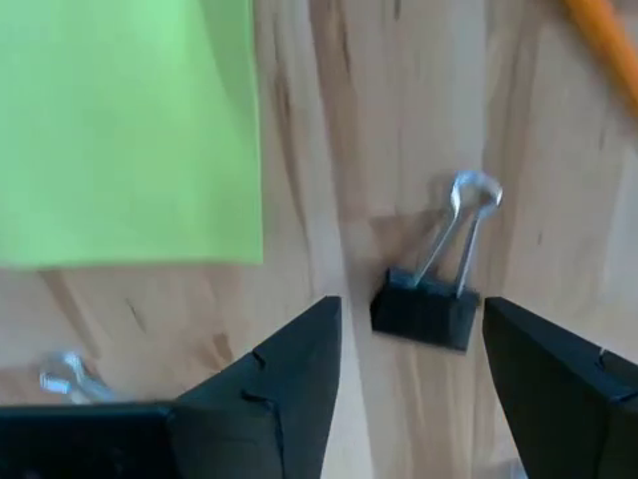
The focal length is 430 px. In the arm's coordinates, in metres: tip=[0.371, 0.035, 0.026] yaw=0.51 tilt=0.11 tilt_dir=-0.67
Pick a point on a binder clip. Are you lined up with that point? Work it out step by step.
Binder clip: pixel (424, 306)
Spot straight below the gripper: (407, 255)
Gap right in the picture: about 0.005 m
Gap up in the picture: about -0.017 m
Picture right, in the arm's axes = (cos(yaw), sin(yaw)) = (cos(0.51), sin(0.51)) = (0.873, 0.488)
Picture up, in the arm's axes = (-sin(yaw), cos(yaw)) = (-0.488, 0.873)
Move = gap right * picture right + gap up * picture up = 0.005 * (0.873, 0.488) + (-0.017) * (-0.488, 0.873) = (0.013, -0.012) m
New position = tip + move = (0.371, 0.035) + (0.013, -0.012) = (0.384, 0.023) m
Distance to move = sqrt(0.013^2 + (-0.012)^2) = 0.018 m
Lined up (within 0.02 m)? 0.018 < 0.02, so yes
